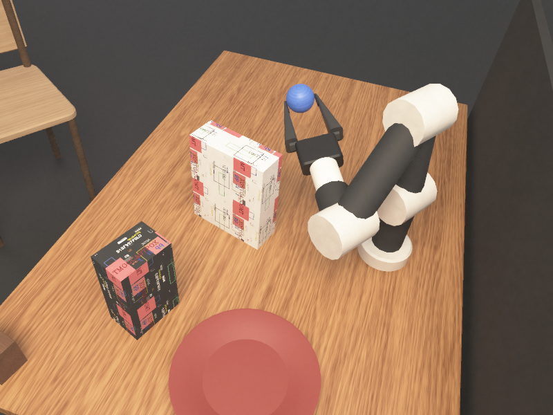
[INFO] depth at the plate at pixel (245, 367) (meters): 0.722
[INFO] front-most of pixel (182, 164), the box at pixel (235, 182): box at pixel (235, 182)
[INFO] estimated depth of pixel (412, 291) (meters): 0.853
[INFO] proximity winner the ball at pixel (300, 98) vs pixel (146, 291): pixel (146, 291)
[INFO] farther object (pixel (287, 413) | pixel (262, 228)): pixel (262, 228)
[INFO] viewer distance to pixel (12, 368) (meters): 0.683
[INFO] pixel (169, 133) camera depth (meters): 1.133
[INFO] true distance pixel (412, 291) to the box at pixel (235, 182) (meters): 0.382
